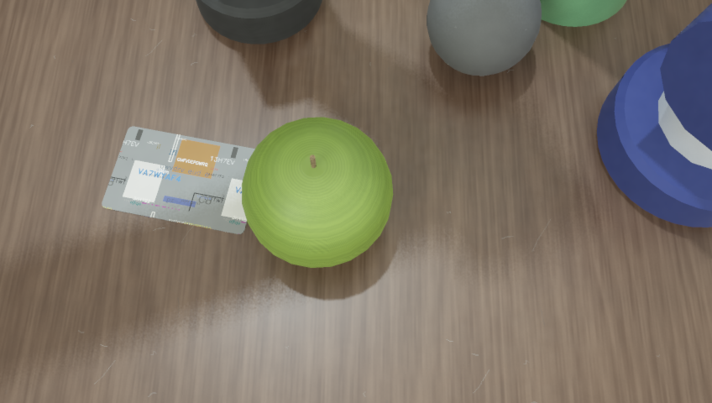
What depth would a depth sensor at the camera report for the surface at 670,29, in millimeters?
About 409 mm.
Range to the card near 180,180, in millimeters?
About 371 mm.
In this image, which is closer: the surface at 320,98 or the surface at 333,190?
The surface at 333,190.
